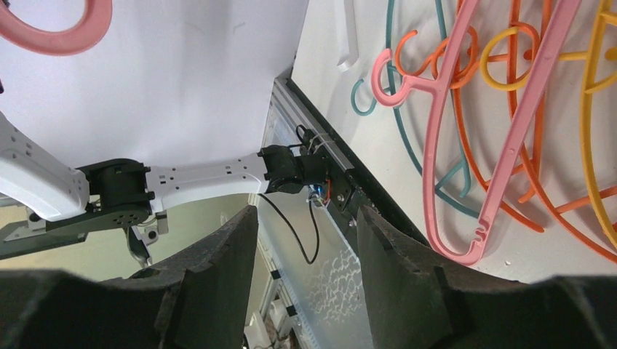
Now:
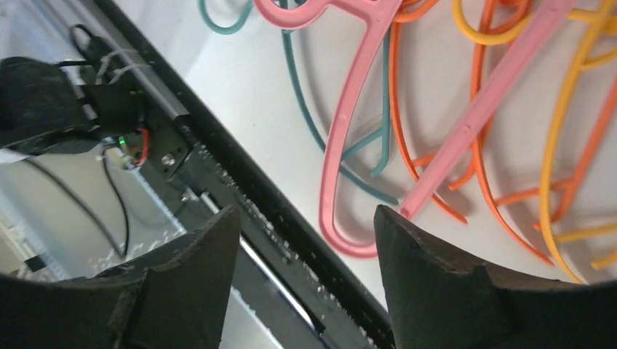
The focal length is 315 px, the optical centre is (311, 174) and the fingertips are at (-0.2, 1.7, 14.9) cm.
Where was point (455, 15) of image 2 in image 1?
[483, 78]
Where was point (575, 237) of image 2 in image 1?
out of view
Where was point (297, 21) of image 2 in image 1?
[396, 101]
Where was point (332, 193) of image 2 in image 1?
[433, 211]
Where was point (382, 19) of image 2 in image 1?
[442, 89]
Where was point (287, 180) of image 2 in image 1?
[411, 208]
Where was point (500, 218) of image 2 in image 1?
[566, 224]
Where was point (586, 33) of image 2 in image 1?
[584, 67]
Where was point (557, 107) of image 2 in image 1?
[580, 125]
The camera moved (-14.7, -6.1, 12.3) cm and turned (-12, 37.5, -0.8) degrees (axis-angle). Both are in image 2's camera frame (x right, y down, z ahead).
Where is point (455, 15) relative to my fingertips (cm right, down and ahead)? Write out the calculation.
In image 1: (483, 78)
Lens distortion: small
Corrected for the turn = (483, 78) rotated by (12, -37.5, 0.8) degrees = (267, 16)
Shift in x = 267 - 455 = -188 px
Pixels from centre = 267 - 311 = -44 px
Depth = (focal length * move right - pixels from centre * move ahead) / shift = (315 * (-14.7) - (-44) * 12.3) / (-188) = (-4630.5 - (-541.2)) / (-188) = -4089.3 / (-188) = 21.8 cm
Right of the camera ~ 10.1 cm
Down from the camera ~ -11.2 cm
Offset = (right, down, depth) - fingertips = (10.1, -11.2, 21.8) - (-0.2, 1.7, 14.9) = (10.3, -12.9, 6.9) cm
If I closed now, would that point be between the fingertips? no
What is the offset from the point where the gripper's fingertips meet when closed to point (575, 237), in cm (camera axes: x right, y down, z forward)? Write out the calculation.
In image 1: out of view, so can't triangulate
Depth ~ 24.5 cm
Right of the camera ~ 20.9 cm
Down from the camera ~ 5.0 cm
Offset = (right, down, depth) - fingertips = (20.9, 5.0, 24.5) - (-0.2, 1.7, 14.9) = (21.1, 3.3, 9.6) cm
If I closed now, would that point be between the fingertips? no
